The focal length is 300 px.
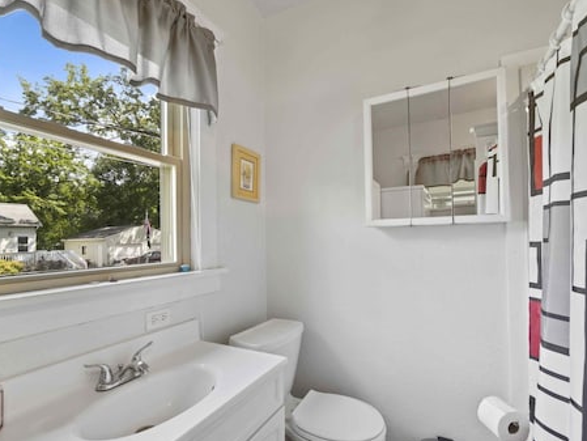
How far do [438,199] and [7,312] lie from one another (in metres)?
1.55

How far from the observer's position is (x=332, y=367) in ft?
5.28

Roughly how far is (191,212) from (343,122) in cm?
92

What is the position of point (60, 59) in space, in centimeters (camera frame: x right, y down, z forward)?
(-78, -53, 105)

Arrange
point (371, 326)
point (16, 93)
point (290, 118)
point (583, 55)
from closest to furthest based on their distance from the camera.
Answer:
1. point (583, 55)
2. point (16, 93)
3. point (371, 326)
4. point (290, 118)

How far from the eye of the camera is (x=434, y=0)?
1.48m

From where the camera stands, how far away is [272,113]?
1.88 meters

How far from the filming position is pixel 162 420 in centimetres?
98

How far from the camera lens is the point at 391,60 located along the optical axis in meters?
1.56

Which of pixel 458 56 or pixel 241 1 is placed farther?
pixel 241 1

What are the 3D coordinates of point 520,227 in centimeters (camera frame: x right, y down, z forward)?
(95, 3, 124)

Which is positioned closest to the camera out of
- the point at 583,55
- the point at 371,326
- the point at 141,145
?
the point at 583,55

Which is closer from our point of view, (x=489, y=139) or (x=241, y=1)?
(x=489, y=139)

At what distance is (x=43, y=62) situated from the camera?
3.29ft

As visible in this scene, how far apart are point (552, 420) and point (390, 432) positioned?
0.85 metres

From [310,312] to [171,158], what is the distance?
42.0 inches

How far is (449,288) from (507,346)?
0.32 m

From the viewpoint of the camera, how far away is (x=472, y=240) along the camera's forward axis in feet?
4.40

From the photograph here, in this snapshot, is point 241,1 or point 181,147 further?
point 241,1

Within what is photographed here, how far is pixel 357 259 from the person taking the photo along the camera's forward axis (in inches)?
62.2

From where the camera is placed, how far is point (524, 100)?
4.12 feet

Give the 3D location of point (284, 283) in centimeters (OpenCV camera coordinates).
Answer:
(-5, 38, 178)

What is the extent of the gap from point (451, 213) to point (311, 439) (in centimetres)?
112
